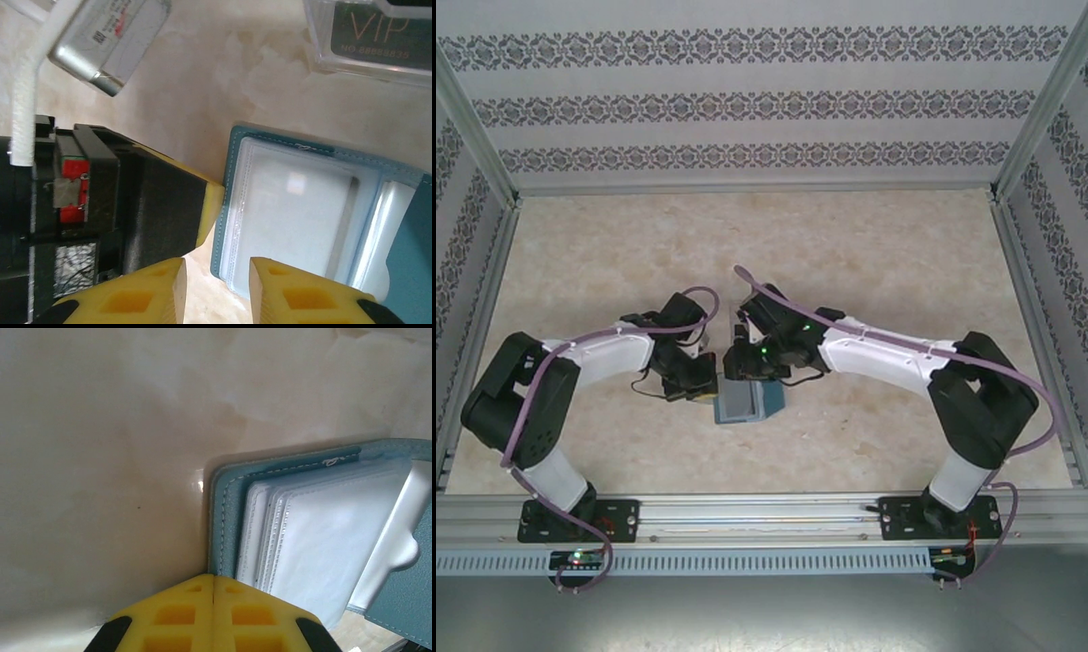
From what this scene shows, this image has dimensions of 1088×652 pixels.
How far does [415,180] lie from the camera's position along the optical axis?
0.116 m

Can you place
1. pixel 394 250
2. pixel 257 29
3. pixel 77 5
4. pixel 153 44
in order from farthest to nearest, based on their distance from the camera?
1. pixel 153 44
2. pixel 257 29
3. pixel 394 250
4. pixel 77 5

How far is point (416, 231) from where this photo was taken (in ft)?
0.360

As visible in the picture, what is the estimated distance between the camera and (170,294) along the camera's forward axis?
66 millimetres

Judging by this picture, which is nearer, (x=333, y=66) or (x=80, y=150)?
(x=80, y=150)

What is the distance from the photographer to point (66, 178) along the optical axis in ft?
0.279

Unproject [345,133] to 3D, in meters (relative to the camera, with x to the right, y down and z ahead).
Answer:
(0.062, -0.014, 0.133)

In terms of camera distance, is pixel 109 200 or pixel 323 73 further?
pixel 323 73

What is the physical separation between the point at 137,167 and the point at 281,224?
0.081 meters

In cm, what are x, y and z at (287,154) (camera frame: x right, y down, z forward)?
(3.6, -0.4, 14.0)

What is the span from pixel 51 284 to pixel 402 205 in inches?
5.31

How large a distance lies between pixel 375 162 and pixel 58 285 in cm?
13.4

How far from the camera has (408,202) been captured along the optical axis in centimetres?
11.5

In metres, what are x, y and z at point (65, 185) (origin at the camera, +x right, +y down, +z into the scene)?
(-0.046, 0.007, 0.083)

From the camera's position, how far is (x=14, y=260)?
93 millimetres

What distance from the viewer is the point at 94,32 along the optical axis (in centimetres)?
9.3

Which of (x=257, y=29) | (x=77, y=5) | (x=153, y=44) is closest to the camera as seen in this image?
(x=77, y=5)

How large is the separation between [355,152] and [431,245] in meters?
0.049

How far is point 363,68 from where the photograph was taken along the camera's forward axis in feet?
0.408

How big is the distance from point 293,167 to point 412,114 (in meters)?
0.055

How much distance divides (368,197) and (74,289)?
0.122 m

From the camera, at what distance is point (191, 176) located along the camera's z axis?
12.6 cm

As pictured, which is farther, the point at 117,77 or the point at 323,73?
the point at 323,73
